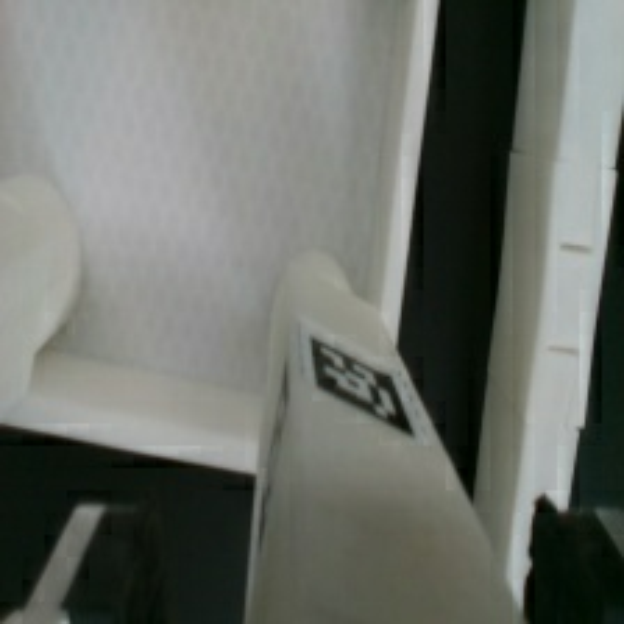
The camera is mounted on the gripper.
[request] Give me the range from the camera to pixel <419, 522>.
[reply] Close to 6.7 cm.
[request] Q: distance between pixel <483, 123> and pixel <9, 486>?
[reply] About 20.0 cm.
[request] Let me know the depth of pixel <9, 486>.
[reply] Roughly 17.3 cm.
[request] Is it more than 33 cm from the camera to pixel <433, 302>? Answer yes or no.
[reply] no
